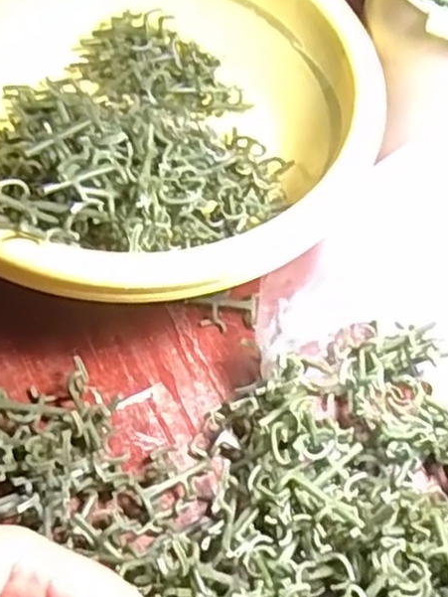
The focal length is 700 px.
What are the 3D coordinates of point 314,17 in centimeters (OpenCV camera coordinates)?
(4.7, -14.7, 36.0)

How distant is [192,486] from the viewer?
0.308m

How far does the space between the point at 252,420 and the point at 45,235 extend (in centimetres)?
12.1

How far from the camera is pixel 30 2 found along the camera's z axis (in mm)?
379

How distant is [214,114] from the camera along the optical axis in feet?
1.315

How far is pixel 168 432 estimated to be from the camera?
1.062 ft

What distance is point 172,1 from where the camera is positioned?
15.65 inches

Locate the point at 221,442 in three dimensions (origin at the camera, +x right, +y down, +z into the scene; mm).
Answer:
(-2, 63, 313)

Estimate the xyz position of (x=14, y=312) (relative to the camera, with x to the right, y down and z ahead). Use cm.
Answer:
(-10.4, 0.7, 34.7)

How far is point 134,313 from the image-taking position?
0.350 m

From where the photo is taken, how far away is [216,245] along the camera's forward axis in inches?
11.00

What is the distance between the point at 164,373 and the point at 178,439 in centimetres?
3.3

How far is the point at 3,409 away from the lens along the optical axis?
1.016 feet

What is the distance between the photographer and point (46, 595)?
0.742 ft
